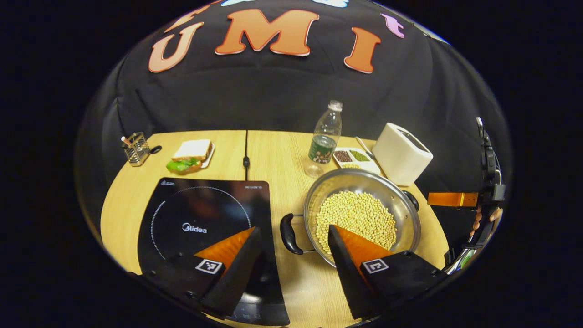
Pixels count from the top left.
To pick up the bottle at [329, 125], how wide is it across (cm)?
6.2 cm
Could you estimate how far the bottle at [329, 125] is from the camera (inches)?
12.3 in
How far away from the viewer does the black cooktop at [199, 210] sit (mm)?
213 mm
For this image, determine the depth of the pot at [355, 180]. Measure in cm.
35.2 cm
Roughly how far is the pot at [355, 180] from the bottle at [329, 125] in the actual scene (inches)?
6.9 in
